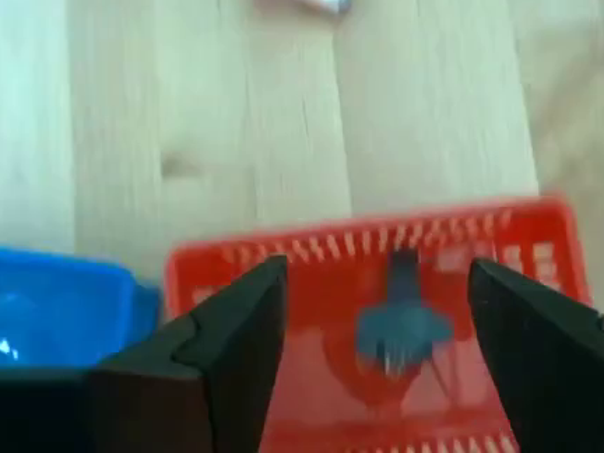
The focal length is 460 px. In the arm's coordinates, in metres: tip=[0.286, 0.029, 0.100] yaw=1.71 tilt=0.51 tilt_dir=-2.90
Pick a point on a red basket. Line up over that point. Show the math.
Red basket: at (371, 278)
Going straight down, the gripper lands at: (375, 271)
Error right in the image ≈ -0.003 m
Error up in the image ≈ -0.004 m
Image right, in the arm's axes = (cos(yaw), sin(yaw)) = (cos(1.71), sin(1.71)) = (-0.139, 0.990)
Image up, in the arm's axes = (-sin(yaw), cos(yaw)) = (-0.990, -0.139)
Move = error right × image right + error up × image up = -0.003 × (-0.139, 0.990) + (-0.004) × (-0.990, -0.139) = (0.004, -0.002) m
New position = tip + move = (0.286, 0.029) + (0.004, -0.002) = (0.290, 0.027) m
Length of the move = √(0.004² + (-0.002)²) = 0.004 m
Lined up already (within 0.02 m)? 0.004 < 0.02, so yes
